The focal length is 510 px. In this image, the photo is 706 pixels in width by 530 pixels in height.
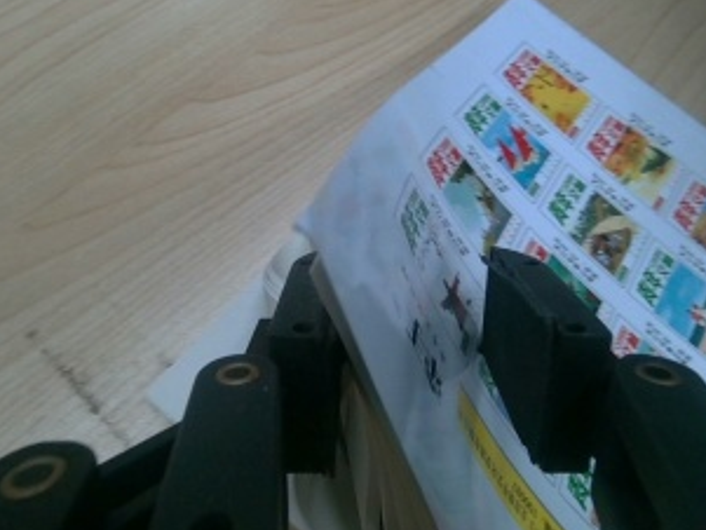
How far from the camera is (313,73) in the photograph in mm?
178

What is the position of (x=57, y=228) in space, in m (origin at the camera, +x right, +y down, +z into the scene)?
(-0.085, -0.010, 0.148)

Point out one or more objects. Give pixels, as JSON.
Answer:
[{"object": "lifted cover", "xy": [416, 233]}]

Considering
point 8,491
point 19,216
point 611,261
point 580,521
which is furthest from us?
point 611,261

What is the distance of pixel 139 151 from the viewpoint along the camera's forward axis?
0.520ft

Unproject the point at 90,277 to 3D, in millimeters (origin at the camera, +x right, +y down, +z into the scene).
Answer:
(-74, 4, 145)

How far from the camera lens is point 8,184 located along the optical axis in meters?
0.149

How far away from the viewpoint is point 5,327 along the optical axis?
0.451 ft

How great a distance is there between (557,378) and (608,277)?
0.110 meters

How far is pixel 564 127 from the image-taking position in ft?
0.609

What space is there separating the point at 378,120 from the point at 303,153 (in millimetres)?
29

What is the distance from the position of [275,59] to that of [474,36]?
7.7cm

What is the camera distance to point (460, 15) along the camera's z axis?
197 mm

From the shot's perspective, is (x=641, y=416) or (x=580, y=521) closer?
(x=641, y=416)

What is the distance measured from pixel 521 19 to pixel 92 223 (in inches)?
6.87

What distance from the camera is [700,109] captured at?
0.663 feet

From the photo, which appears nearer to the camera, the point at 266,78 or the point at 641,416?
the point at 641,416

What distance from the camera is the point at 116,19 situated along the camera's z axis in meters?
0.172
